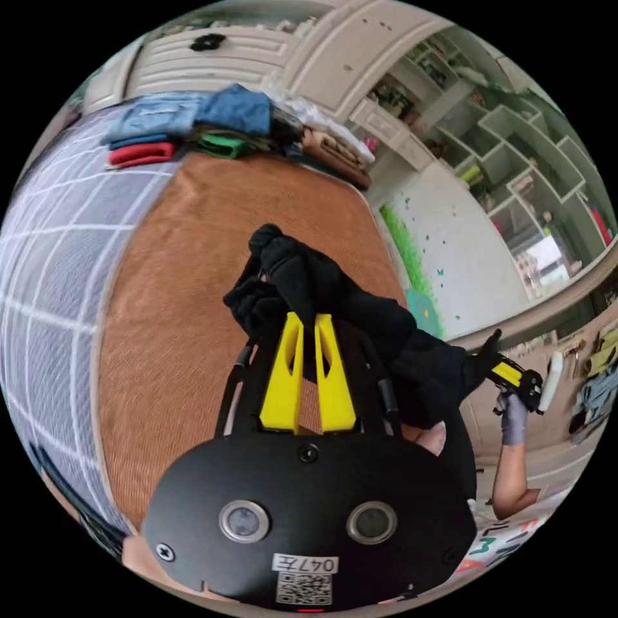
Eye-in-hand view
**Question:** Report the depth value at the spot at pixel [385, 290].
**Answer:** 52.5 cm

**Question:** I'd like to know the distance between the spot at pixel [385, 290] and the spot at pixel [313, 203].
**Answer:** 36.5 cm

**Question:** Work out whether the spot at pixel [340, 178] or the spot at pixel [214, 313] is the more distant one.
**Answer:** the spot at pixel [340, 178]

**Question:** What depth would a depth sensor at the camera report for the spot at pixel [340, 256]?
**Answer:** 48.2 cm

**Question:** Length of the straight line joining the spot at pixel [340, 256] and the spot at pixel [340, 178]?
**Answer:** 49.2 cm

